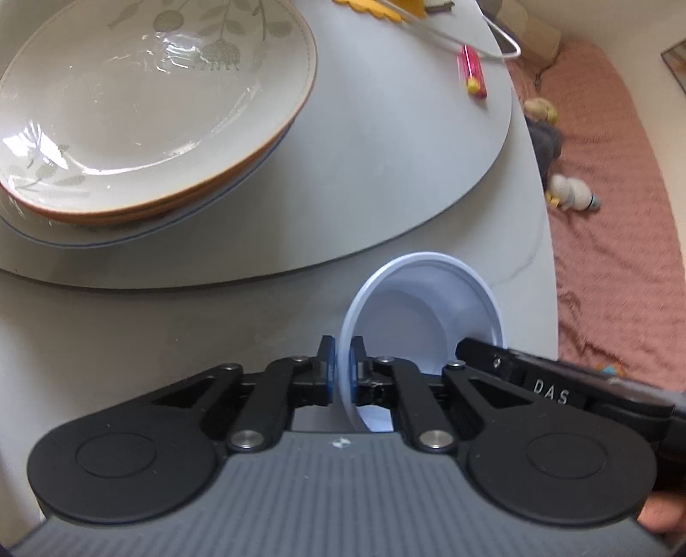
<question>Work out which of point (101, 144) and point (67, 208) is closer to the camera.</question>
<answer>That's point (67, 208).</answer>
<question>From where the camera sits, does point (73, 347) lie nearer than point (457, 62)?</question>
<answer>yes</answer>
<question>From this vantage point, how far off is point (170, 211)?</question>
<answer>Roughly 111 millimetres.</answer>
